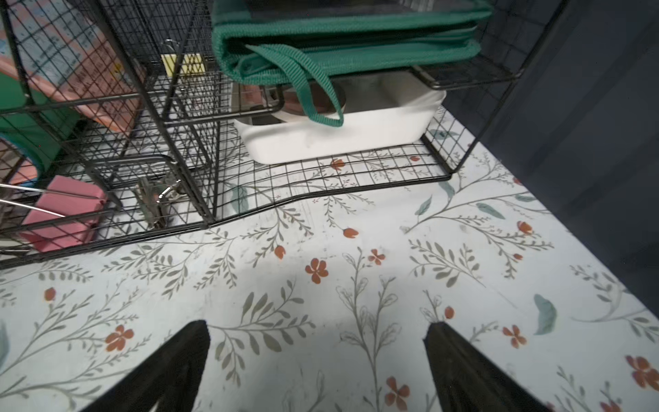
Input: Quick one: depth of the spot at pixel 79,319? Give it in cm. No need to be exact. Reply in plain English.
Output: The camera's distance to the spot at pixel 79,319 comes out to 15 cm.
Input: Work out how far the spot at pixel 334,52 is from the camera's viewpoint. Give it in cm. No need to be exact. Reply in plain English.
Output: Along the camera's viewing axis, the spot at pixel 334,52 is 14 cm out.
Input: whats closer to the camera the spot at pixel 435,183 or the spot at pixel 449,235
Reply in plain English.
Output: Between the spot at pixel 435,183 and the spot at pixel 449,235, the one more in the foreground is the spot at pixel 449,235.
